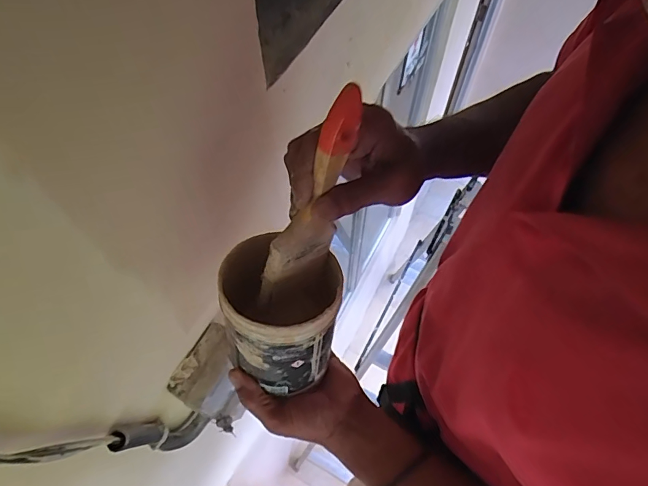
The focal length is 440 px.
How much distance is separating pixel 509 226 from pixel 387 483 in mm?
262

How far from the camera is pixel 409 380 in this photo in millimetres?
499

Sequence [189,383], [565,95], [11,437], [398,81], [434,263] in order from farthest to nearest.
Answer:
[398,81]
[434,263]
[189,383]
[11,437]
[565,95]

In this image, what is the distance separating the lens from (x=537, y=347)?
0.24m

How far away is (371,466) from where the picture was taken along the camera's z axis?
40.0 cm

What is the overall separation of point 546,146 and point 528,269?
0.242 ft

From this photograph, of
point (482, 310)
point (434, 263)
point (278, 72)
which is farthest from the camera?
point (434, 263)

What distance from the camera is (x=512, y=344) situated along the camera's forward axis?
26.5 centimetres

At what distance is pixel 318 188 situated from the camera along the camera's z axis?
1.030 feet

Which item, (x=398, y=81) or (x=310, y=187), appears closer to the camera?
(x=310, y=187)

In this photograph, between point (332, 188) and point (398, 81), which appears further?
point (398, 81)

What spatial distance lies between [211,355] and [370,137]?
1.405 ft

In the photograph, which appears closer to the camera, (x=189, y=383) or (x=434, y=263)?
(x=189, y=383)

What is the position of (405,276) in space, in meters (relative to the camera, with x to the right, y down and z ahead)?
(0.336, 0.137, 1.793)

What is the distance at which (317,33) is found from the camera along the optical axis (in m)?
0.56

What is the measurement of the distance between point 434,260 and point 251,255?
0.70 meters

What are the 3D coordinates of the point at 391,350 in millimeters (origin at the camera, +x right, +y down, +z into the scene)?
(209, 334, 1364)

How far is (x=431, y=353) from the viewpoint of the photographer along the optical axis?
0.40 m

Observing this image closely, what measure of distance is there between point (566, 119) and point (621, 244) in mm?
94

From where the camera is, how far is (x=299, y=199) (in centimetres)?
31.7

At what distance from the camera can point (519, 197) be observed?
10.77 inches

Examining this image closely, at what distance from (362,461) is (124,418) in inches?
12.11

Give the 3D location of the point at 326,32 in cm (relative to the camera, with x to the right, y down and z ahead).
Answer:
(0.4, -28.1, 58.4)
